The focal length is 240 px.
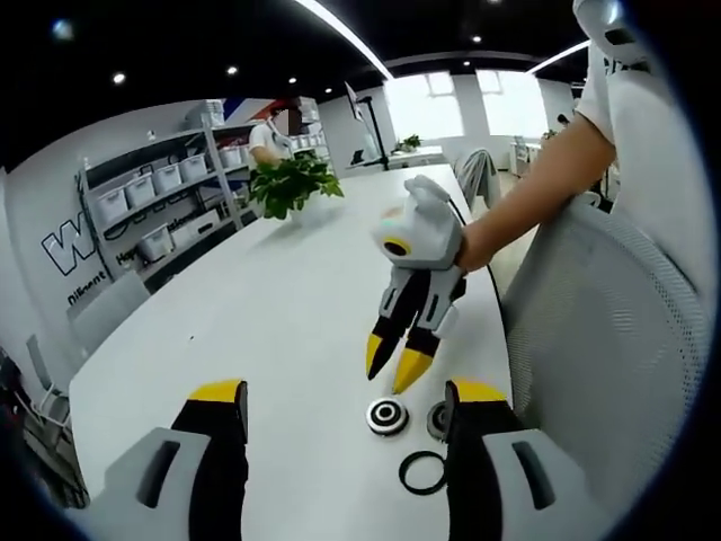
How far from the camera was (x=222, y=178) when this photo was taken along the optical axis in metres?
2.08

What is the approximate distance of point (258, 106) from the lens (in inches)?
119.94

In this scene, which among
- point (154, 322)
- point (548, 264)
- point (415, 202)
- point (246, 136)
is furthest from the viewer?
point (246, 136)

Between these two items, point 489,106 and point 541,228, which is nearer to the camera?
point 541,228

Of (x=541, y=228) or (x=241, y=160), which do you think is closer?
(x=541, y=228)

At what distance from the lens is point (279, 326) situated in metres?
0.41

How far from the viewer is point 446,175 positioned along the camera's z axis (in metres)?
1.24

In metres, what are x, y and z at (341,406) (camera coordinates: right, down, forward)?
(-0.017, 0.154, 0.250)

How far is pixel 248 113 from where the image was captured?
2.88 meters

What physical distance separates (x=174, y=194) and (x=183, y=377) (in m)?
2.32

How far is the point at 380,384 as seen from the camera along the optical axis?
0.874 ft

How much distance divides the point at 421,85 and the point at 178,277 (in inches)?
223.60

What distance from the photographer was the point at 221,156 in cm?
212.5

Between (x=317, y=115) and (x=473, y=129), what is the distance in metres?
3.35

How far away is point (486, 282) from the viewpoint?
0.38m

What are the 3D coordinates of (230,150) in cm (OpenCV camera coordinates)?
(-141.9, -140.3, 215.9)

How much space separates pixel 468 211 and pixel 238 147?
2700mm

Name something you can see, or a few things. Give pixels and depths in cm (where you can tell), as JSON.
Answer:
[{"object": "potted plant", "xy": [291, 182], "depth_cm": 80.2}, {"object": "ring", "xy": [425, 471]}, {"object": "wheel", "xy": [385, 416], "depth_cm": 20.9}]
